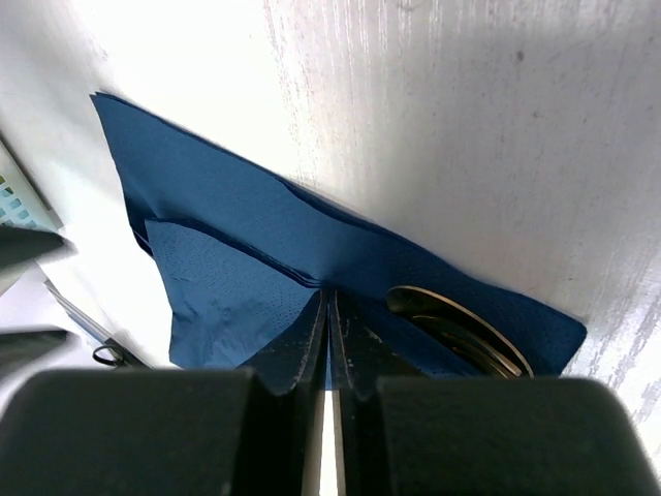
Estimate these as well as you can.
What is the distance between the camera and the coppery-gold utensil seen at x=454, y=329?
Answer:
11.4 centimeters
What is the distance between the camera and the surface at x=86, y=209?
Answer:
28.4 centimeters
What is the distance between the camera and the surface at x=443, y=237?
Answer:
10.5 centimeters
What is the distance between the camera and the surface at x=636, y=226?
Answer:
7.5 centimeters
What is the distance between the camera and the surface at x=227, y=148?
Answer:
14.0 centimeters
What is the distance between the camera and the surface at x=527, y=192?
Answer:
8.5 centimeters
